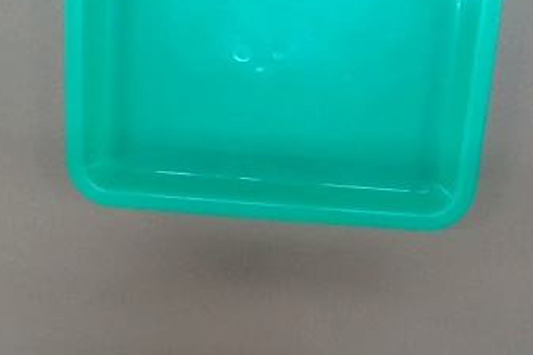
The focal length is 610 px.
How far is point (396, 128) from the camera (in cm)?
50.8
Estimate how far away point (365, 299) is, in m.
0.542
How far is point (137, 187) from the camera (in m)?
0.504
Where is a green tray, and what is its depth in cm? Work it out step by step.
Location: (280, 35)
Opposite edges: (66, 31), (491, 61)
Size in pixels = sqrt((491 - 66)**2 + (61 - 31)**2) = 426 px
Real size ~ 32.8 cm
Distance = focal length * real size / size in pixels = 610 * 32.8 / 426 = 47.0 cm
